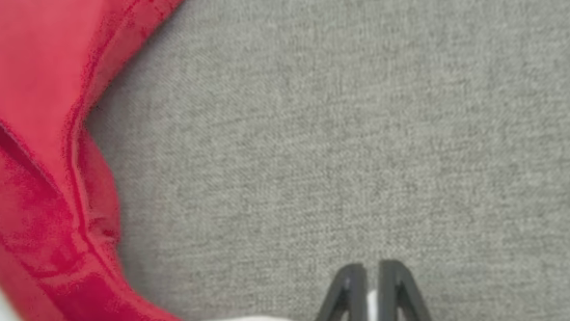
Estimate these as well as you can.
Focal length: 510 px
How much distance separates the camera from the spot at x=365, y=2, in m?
About 0.15 metres.
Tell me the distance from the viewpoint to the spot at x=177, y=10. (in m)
Looks like 0.18 metres.
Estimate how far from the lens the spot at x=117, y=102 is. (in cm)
The spot at x=117, y=102 sits about 17 centimetres away.
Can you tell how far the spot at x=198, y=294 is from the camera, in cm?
I'd say 13 centimetres.
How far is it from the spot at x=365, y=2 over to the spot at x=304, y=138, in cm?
Just about 5 centimetres.
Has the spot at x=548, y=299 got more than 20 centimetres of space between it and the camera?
No.
